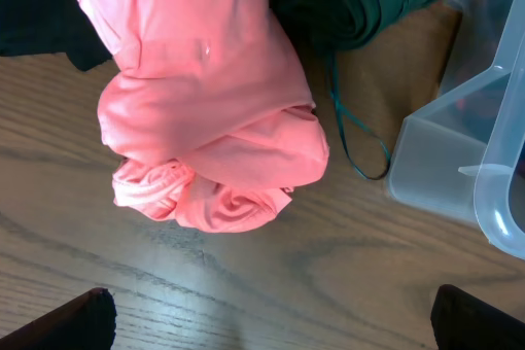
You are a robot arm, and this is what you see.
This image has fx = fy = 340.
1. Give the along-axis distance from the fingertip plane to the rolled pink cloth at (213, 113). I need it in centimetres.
Estimated 13.6 cm.
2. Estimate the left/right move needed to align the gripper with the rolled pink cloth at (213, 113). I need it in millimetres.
Close to 33 mm left.
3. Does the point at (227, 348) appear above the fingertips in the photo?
No.
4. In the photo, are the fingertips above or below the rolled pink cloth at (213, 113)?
The fingertips appear below the rolled pink cloth at (213, 113) in the photo.
